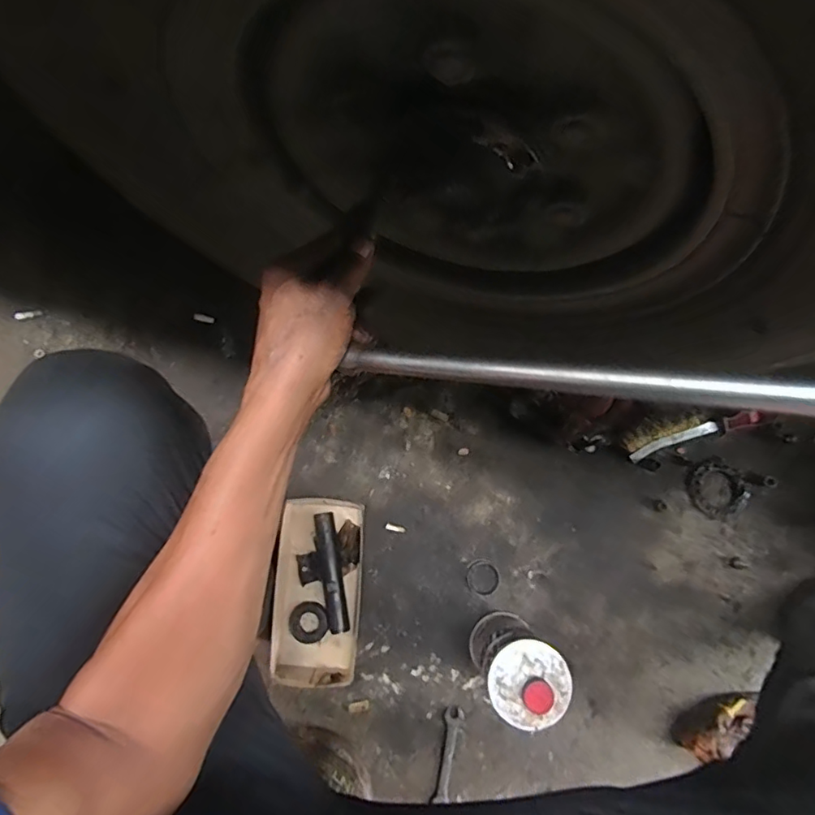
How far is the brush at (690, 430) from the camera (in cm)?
78.7
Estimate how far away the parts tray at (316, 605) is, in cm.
72.9
